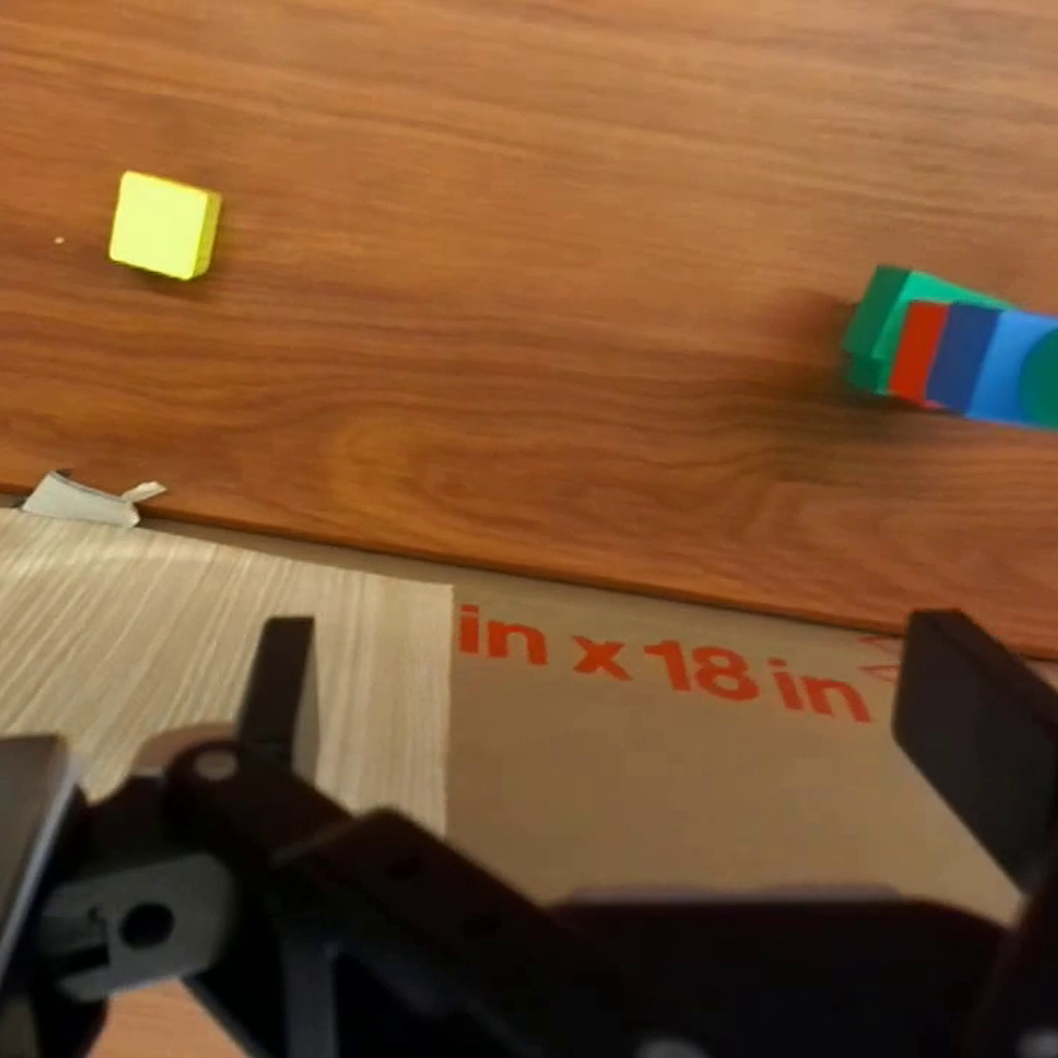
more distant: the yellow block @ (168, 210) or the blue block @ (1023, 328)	yellow block
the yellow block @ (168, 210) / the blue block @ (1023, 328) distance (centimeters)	27
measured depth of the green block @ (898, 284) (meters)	0.34
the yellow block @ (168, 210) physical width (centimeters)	3
